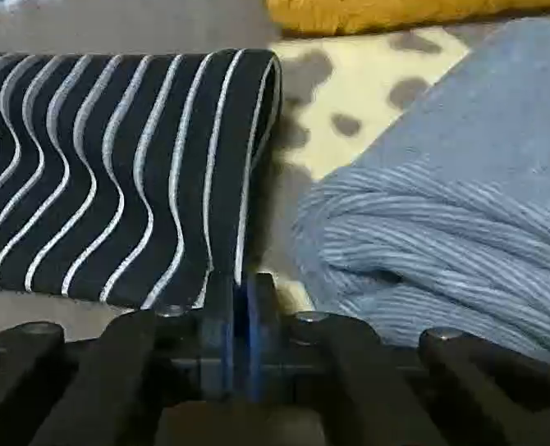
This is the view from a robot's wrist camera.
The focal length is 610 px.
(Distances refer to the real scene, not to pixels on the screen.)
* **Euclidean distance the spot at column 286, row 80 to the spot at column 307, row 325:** 137 mm
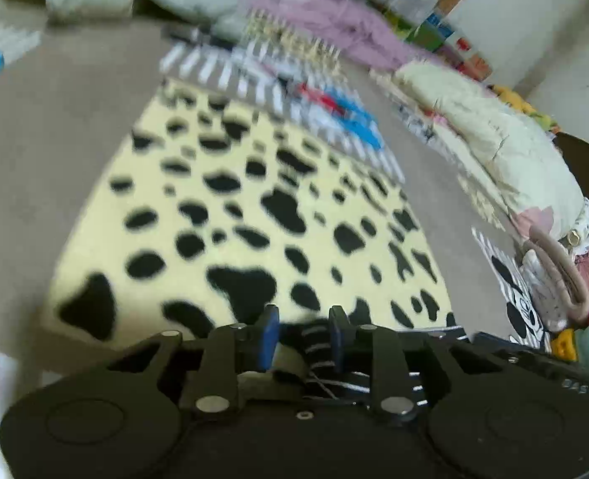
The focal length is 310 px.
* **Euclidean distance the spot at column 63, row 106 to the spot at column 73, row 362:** 188 mm
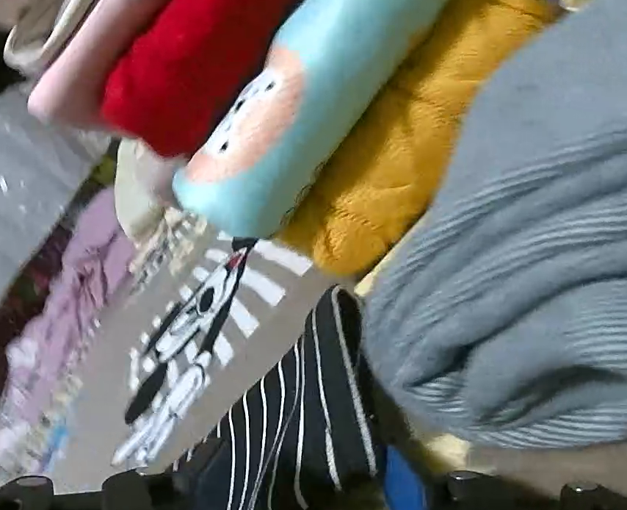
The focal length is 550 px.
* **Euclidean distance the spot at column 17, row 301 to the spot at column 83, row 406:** 1106 mm
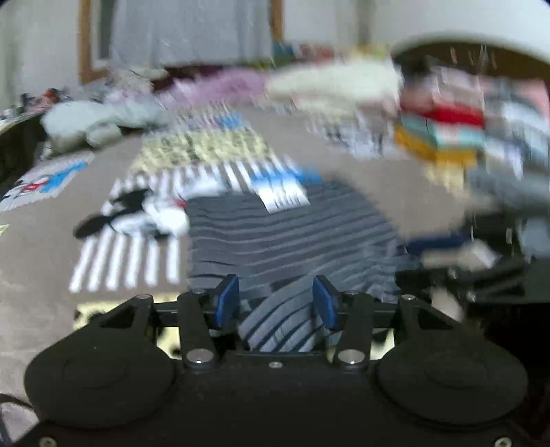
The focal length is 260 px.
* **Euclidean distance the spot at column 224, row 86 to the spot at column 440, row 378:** 1508 mm
